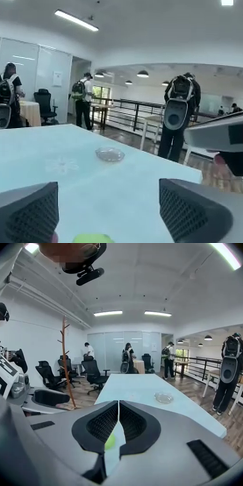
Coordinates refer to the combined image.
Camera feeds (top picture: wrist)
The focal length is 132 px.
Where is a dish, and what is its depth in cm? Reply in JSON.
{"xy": [110, 154], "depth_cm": 70.7}
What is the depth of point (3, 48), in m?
2.36
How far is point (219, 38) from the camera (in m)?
2.07
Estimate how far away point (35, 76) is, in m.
3.13
